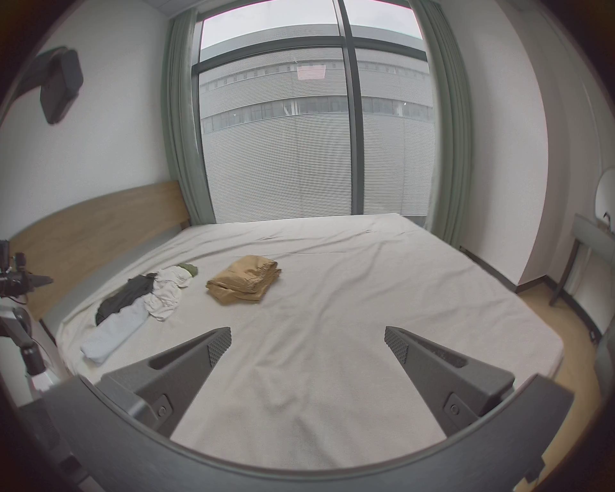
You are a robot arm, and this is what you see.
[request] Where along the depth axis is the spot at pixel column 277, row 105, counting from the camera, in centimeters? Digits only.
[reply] 114.1
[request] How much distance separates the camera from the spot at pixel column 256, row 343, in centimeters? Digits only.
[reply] 36.4
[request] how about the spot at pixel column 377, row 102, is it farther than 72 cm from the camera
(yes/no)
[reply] yes
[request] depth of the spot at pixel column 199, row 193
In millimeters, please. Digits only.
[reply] 1300
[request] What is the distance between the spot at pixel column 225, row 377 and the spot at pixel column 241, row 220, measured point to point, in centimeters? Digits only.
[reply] 144.8
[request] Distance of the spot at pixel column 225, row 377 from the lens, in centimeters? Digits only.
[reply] 27.8
